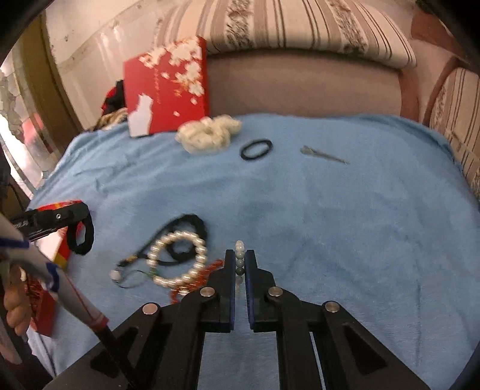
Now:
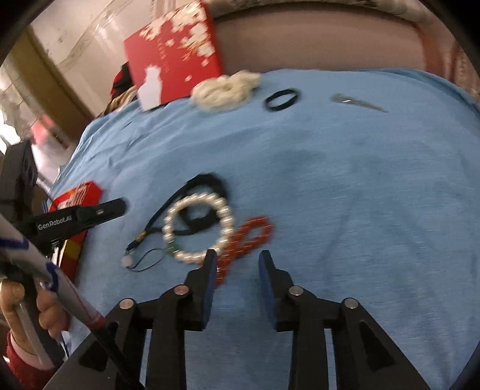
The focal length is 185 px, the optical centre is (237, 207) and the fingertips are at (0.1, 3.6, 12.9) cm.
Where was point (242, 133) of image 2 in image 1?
[219, 180]
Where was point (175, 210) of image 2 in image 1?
[162, 241]
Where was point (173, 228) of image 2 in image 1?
[157, 257]
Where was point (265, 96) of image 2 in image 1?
[242, 143]
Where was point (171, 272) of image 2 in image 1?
[152, 292]
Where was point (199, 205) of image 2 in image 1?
[184, 240]
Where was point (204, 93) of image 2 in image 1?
[190, 134]
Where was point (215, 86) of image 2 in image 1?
[199, 128]
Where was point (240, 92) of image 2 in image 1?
[221, 138]
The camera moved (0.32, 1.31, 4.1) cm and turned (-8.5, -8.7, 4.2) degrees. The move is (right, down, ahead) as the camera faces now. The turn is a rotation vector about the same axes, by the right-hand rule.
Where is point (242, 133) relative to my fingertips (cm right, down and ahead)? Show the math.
Match in image 1: (219, 180)
Lens distortion: too large to triangulate
Estimated depth ≈ 20.8 cm
Right of the camera ≈ 0.6 cm
Down from the camera ≈ -8.7 cm
From the fingertips = (right, down, depth) - fingertips = (0.6, -8.7, 20.8) - (0.1, 3.6, 12.9) = (0.5, -12.3, 7.9) cm
Between the fingers? no
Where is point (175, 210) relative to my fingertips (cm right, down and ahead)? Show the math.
Match in image 1: (162, 241)
Lens distortion: too large to triangulate
Estimated depth ≈ 17.4 cm
Right of the camera ≈ -6.0 cm
Down from the camera ≈ 0.3 cm
From the fingertips = (right, down, depth) - fingertips = (-6.0, 0.3, 17.4) - (0.1, 3.6, 12.9) = (-6.1, -3.3, 4.5) cm
Between the fingers? no
